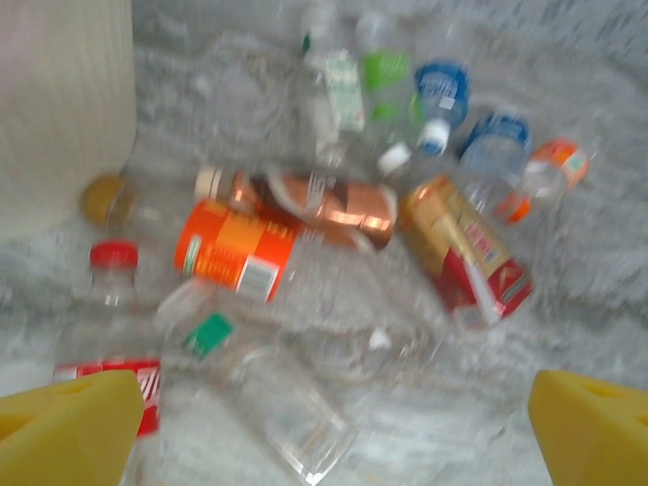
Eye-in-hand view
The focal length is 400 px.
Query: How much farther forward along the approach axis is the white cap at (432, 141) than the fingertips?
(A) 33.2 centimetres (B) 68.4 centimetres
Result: A
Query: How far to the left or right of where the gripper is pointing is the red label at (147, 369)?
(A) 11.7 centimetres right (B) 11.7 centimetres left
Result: B
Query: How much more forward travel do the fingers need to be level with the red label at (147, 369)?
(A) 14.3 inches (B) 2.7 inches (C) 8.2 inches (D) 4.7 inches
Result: D
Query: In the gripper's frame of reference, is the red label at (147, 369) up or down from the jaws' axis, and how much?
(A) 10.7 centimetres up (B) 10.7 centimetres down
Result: B
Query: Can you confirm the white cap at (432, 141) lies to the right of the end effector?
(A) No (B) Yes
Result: B
